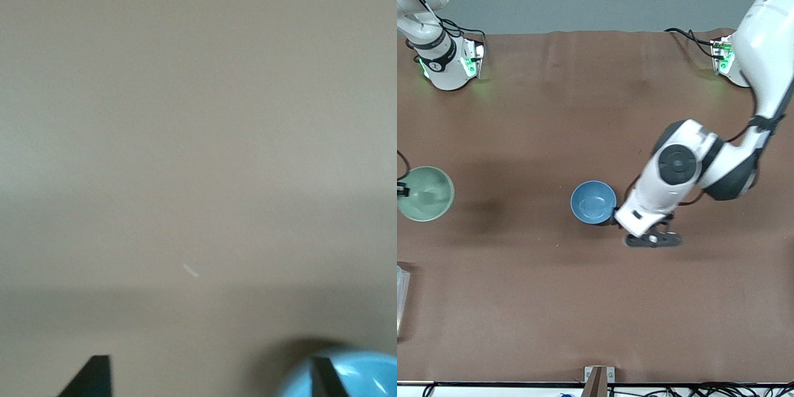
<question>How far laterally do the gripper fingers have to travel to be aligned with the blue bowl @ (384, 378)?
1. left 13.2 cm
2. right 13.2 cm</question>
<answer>2</answer>
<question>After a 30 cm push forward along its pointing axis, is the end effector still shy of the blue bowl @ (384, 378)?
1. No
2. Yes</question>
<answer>1</answer>
